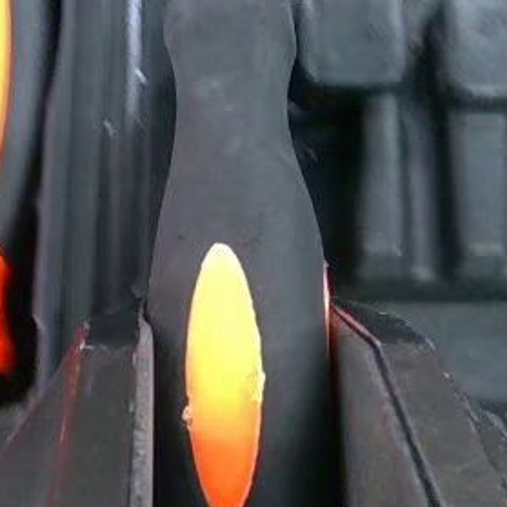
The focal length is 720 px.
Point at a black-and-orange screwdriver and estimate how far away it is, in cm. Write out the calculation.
Location: (237, 395)
Opposite edges: (154, 250), (318, 244)
Apparent span = sqrt((318 - 154)^2 + (250 - 244)^2) = 164 px
Actual span: about 1.9 cm
Distance = focal length * actual span / apparent span = 720 * 1.9 / 164 = 8.3 cm
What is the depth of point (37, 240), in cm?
11.2
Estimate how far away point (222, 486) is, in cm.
7.6
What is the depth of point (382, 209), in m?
0.112
